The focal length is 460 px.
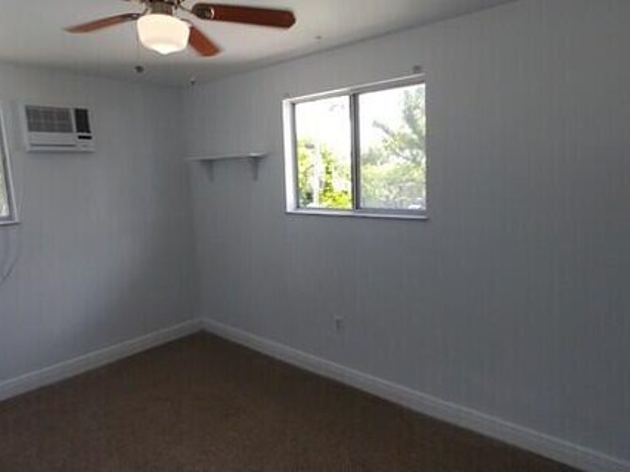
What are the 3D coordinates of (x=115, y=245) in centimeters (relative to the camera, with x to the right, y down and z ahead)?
(-167, 8, 388)

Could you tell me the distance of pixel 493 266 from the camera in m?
2.49

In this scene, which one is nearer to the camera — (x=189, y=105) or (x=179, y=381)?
(x=179, y=381)

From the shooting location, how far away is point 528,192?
2.31 m

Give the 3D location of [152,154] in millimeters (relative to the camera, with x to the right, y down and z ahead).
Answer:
(-1413, -714, 4030)

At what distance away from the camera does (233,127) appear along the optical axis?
12.5 feet

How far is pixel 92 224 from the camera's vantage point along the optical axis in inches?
146

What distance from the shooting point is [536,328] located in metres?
2.38

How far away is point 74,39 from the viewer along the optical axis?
2.70m

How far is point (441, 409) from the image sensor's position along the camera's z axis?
2.78m

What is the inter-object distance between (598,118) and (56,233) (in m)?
3.60

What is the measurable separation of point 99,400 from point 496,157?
3004mm

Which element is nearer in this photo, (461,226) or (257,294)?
(461,226)

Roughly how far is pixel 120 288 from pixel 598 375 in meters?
3.50

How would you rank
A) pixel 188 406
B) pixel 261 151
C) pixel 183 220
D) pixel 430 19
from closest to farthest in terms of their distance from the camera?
pixel 430 19 < pixel 188 406 < pixel 261 151 < pixel 183 220

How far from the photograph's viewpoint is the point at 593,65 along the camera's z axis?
81.2 inches

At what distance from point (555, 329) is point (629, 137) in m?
0.97

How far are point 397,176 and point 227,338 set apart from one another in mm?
2246

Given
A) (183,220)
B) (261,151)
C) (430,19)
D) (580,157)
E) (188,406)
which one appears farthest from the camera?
(183,220)

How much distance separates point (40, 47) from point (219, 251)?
2019 mm

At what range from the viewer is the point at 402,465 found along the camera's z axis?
236 cm

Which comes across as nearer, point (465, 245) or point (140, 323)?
point (465, 245)

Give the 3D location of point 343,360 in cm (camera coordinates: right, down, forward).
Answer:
(20, 90, 332)
